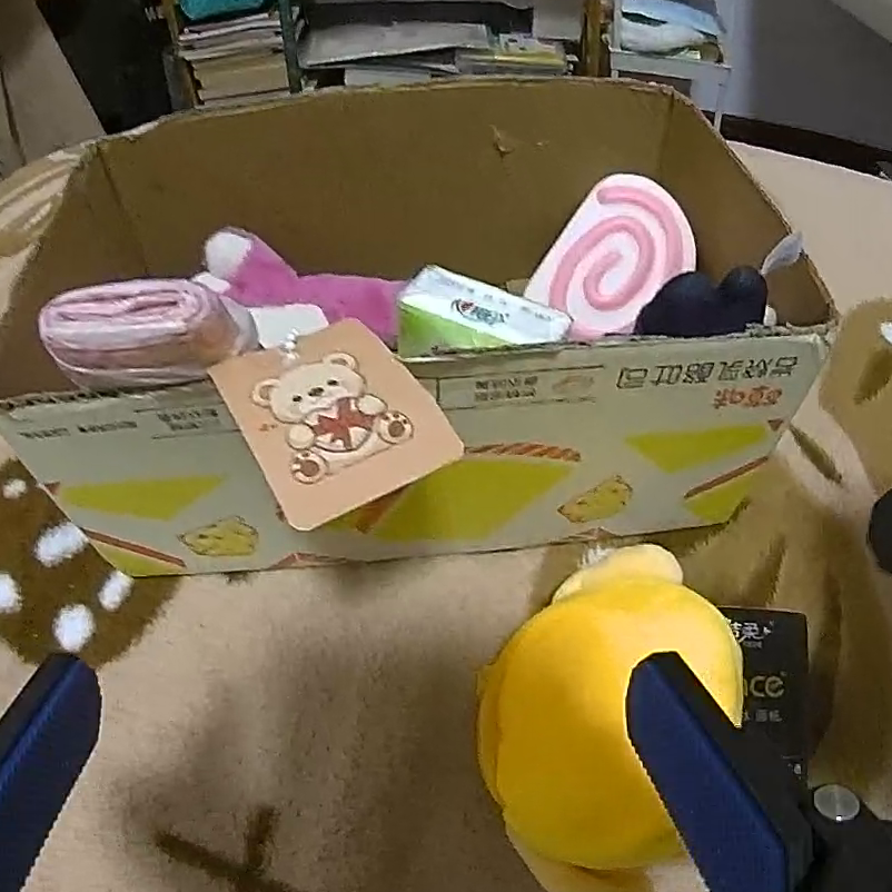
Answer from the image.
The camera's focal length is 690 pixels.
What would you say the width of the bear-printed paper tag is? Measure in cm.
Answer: 3.9 centimeters wide.
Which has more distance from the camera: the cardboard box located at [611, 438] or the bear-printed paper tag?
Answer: The cardboard box.
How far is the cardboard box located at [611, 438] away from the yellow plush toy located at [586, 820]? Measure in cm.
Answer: My estimate is 10.6 centimeters.
